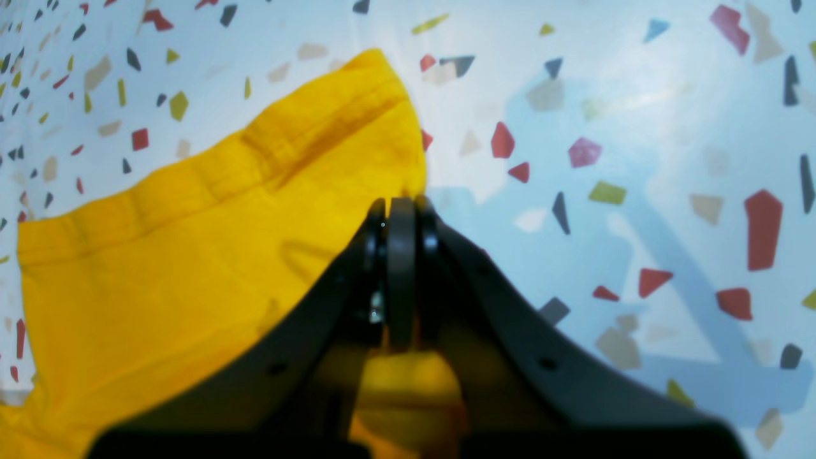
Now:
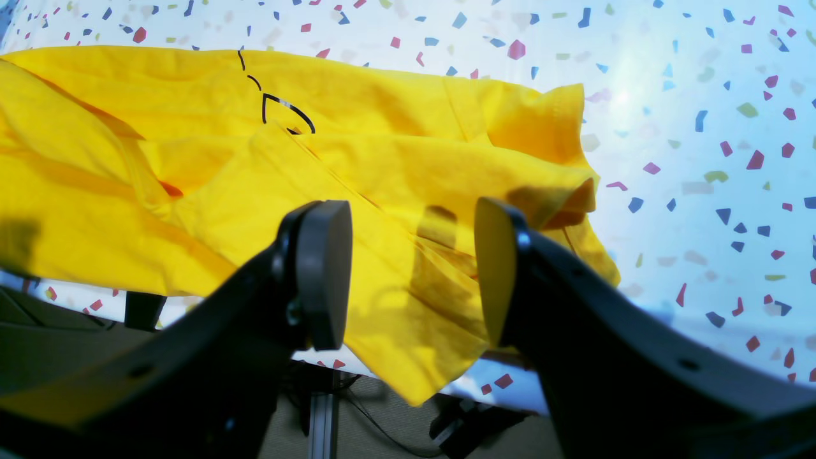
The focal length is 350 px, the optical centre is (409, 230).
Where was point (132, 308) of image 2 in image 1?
out of view
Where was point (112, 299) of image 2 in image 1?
out of view
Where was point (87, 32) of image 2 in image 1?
out of view
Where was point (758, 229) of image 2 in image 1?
out of view
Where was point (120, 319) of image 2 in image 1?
out of view
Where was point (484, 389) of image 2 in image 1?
out of view
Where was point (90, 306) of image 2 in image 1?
out of view
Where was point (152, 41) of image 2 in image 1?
out of view
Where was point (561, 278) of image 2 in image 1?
on the gripper
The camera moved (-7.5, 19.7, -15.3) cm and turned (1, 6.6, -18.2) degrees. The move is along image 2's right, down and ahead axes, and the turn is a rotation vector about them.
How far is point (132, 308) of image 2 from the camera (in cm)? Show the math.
In image 1: out of view, so can't triangulate
Estimated depth: about 26.2 cm
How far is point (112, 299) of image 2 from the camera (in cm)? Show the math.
In image 1: out of view, so can't triangulate
Estimated depth: about 26.6 cm
